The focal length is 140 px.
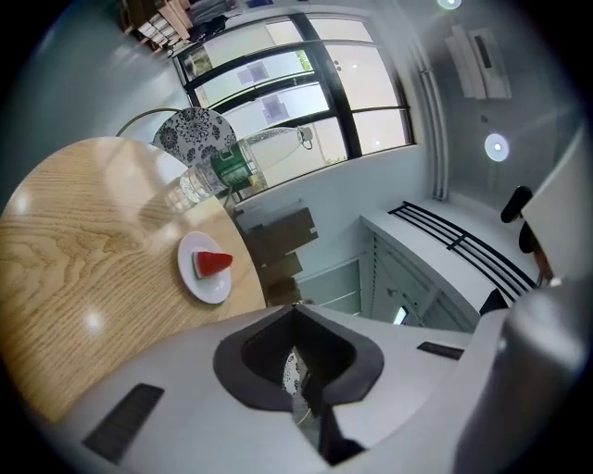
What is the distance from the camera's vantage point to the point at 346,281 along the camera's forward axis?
3524mm

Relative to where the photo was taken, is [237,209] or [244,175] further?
[237,209]

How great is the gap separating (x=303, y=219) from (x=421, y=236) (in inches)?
76.51

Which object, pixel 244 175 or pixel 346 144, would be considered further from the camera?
pixel 346 144

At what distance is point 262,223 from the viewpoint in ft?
8.133

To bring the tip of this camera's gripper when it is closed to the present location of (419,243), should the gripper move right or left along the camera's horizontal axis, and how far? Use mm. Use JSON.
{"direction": "right", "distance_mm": 1836}

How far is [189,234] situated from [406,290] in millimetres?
3239

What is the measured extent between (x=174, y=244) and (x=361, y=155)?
3.180 m

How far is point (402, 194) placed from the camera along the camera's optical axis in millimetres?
2597

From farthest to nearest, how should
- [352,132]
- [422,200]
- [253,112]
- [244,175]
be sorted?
1. [422,200]
2. [352,132]
3. [253,112]
4. [244,175]

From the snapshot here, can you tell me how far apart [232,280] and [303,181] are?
7.499 ft

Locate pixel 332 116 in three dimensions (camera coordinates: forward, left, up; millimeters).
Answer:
(2059, -719, 2245)

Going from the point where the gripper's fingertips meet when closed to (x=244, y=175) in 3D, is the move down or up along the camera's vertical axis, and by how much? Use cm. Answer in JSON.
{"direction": "up", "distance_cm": 18.7}

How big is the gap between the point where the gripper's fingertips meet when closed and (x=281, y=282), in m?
3.300

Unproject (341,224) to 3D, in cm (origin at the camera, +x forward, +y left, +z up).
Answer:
(272.4, -97.0, 25.8)

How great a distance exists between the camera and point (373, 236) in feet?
9.604

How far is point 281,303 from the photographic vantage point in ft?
9.887

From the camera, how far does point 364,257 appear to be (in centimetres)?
323.2

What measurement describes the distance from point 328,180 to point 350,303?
3694 mm

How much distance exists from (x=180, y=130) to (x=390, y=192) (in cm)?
335.8

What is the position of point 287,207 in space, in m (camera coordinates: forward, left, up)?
(2.445, 0.099, 0.524)

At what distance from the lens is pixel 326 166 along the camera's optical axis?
2.439m

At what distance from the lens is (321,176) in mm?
2312

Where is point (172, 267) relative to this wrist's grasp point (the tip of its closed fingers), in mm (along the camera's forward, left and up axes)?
(65, 195, 7)

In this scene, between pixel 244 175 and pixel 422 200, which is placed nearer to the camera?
pixel 244 175

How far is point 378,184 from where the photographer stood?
8.046 ft

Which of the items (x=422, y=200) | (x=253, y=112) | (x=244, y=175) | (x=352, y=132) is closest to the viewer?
(x=244, y=175)
